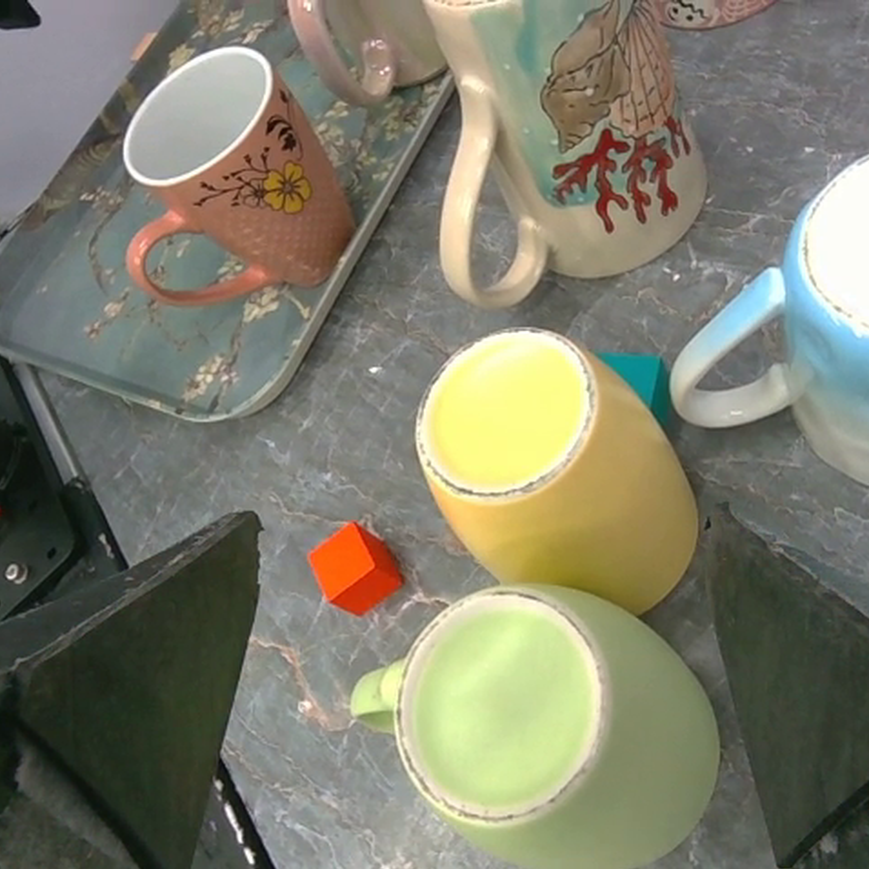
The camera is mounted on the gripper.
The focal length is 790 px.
The depth at the yellow mug located at (559, 489) is 9 in.
The span of the yellow mug located at (559, 489) from edge to edge is 3 in.
The distance from the camera to the green mug located at (542, 708) comes out to 7 in.
